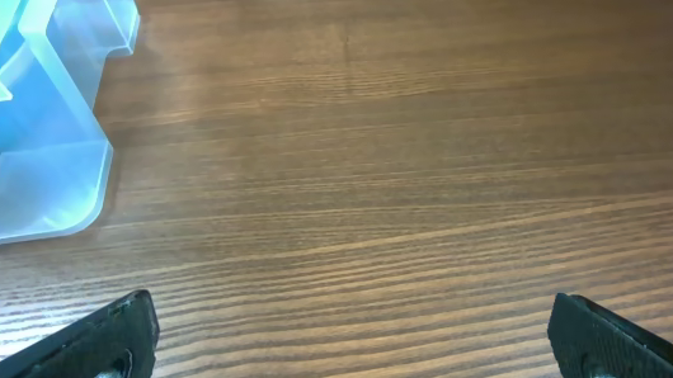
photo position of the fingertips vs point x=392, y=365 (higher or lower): higher
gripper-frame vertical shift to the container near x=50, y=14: up: 5.1cm
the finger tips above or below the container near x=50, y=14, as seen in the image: below
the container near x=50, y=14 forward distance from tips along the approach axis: 17.2cm
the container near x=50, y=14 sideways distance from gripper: left: 17.9cm
